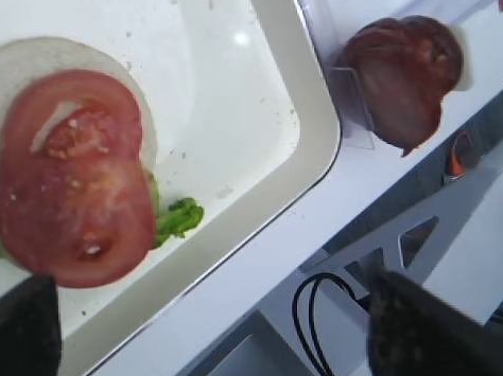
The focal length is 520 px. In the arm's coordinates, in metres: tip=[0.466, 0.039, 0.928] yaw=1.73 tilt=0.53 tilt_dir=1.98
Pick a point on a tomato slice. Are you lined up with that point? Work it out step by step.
Tomato slice: pixel (72, 177)
Where the gripper would land: (77, 200)
Error right in the picture ≈ -0.001 m
Error up in the picture ≈ 0.009 m
Picture right, in the arm's axes = (cos(yaw), sin(yaw)) = (cos(1.73), sin(1.73)) = (-0.159, 0.987)
Picture up, in the arm's axes = (-sin(yaw), cos(yaw)) = (-0.987, -0.159)
Move = error right · picture right + error up · picture up = -0.001 · (-0.159, 0.987) + 0.009 · (-0.987, -0.159) = (-0.009, -0.002) m
Target = tip + move = (0.466, 0.039) + (-0.009, -0.002) = (0.457, 0.037) m
Length of the move = √((-0.009)² + (-0.002)²) = 0.009 m
Lined up (within 0.02 m)? 0.009 < 0.02, so yes
